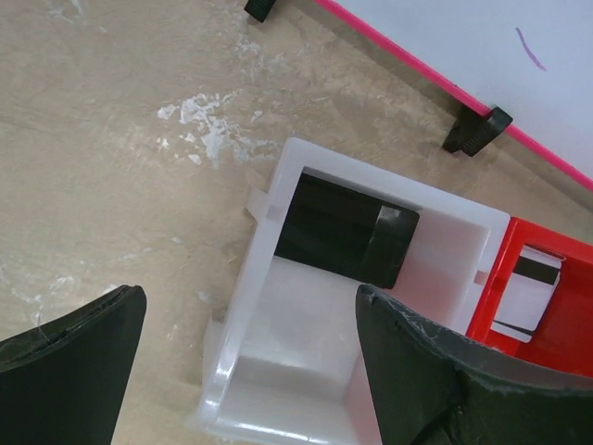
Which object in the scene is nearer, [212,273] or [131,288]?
[131,288]

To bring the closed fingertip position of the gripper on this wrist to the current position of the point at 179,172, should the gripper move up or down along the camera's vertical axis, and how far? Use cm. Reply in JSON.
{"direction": "up", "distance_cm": 5.7}

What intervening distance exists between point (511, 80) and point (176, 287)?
23.2 cm

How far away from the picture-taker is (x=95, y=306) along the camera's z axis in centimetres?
11.1

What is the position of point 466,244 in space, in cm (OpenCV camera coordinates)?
(8.8, 1.1, 21.4)

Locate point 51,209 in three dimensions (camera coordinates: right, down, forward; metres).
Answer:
(-0.149, -0.008, 0.230)

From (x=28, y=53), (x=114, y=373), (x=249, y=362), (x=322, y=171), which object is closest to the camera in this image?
(x=114, y=373)

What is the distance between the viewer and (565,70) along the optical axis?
0.219 m

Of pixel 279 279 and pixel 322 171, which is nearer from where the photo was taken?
pixel 322 171

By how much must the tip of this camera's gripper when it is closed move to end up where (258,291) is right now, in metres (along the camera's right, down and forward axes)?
(0.000, 0.006, 0.037)

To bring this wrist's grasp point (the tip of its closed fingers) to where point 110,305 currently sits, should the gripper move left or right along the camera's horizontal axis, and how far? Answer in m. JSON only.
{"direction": "left", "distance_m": 0.037}

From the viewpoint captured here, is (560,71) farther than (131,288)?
Yes

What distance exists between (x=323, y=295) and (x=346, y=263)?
0.099ft

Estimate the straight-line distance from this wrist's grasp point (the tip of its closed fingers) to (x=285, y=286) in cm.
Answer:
12.2

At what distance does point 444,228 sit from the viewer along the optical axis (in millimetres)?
234

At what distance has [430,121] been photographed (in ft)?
0.894

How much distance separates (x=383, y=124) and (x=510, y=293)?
0.487 feet

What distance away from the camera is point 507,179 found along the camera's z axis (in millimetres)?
291

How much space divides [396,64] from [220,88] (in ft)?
0.374

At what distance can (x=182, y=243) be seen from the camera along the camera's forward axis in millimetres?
250

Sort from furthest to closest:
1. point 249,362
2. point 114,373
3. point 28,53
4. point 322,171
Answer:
point 249,362 → point 28,53 → point 322,171 → point 114,373

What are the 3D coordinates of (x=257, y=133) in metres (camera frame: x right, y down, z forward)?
(-0.025, -0.056, 0.250)

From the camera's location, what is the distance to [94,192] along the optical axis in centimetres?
23.4

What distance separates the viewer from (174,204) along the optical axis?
24.5 cm

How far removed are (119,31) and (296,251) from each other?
0.550ft

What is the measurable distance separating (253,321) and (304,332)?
37 millimetres

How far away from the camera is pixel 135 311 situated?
0.134m
